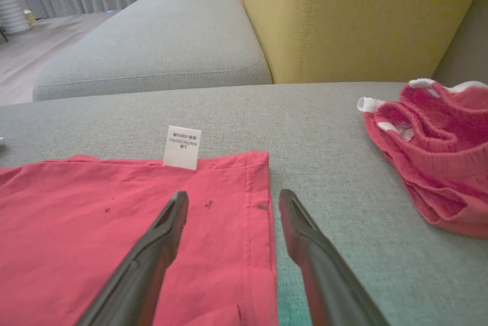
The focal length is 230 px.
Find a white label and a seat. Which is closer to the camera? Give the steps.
White label: at (183, 147), depth ≈ 18.1 cm
Seat: at (342, 149), depth ≈ 20.6 cm
Depths: 18.1 < 20.6
Closer: white label
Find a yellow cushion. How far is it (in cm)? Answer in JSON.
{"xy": [348, 32], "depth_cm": 37.5}
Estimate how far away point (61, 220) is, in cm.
16.0
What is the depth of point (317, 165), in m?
0.191
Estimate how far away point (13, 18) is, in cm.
233.1
